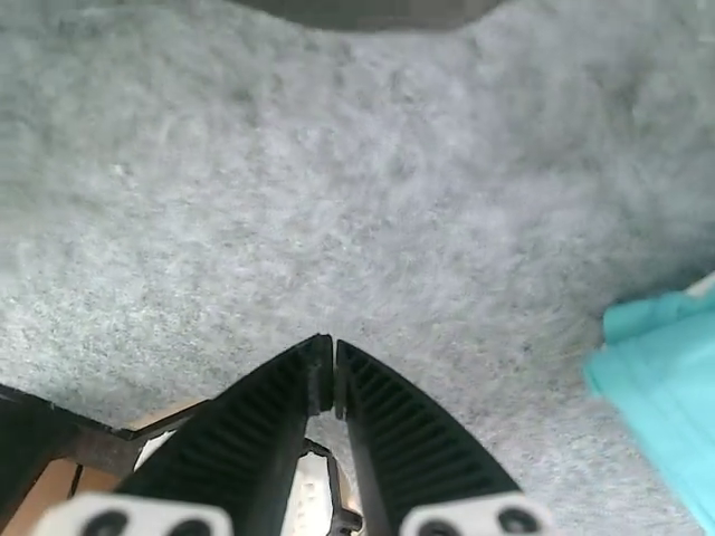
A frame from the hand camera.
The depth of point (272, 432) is 3.8 in.
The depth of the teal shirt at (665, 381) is 6.7 in.
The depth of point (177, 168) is 7.2 in.
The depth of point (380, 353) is 8.9 in.
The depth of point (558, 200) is 7.1 in.
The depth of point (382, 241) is 7.7 in.
